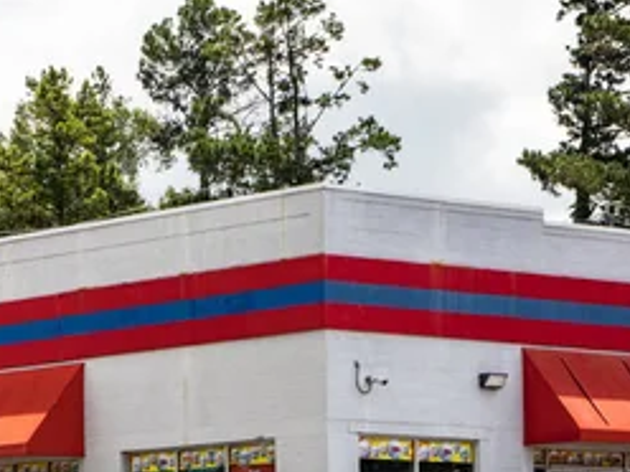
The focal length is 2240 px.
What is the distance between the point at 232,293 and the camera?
120 ft

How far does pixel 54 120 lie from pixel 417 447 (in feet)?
116

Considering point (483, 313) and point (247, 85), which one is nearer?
point (483, 313)

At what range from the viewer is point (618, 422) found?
36936 millimetres

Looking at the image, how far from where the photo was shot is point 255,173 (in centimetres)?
6676

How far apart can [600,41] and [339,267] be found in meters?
39.5

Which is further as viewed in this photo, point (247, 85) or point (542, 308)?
point (247, 85)

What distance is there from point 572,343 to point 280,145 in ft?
97.3

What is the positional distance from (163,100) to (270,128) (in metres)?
4.68

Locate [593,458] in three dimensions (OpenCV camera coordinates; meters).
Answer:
(4.70, 3.76, 38.34)

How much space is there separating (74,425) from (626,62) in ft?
128

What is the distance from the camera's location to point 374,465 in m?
35.5

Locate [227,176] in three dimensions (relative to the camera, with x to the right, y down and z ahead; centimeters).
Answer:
(-262, -179, 6708)

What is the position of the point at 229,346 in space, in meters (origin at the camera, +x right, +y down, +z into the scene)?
(-1.38, 1.79, 36.37)

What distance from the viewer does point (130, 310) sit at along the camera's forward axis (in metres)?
37.9

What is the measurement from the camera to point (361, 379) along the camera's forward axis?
35258mm

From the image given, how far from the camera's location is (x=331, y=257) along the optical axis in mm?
35276

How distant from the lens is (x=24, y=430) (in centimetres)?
3786

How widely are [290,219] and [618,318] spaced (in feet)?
20.8

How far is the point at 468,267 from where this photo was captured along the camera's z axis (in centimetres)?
3676

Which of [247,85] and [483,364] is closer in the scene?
[483,364]
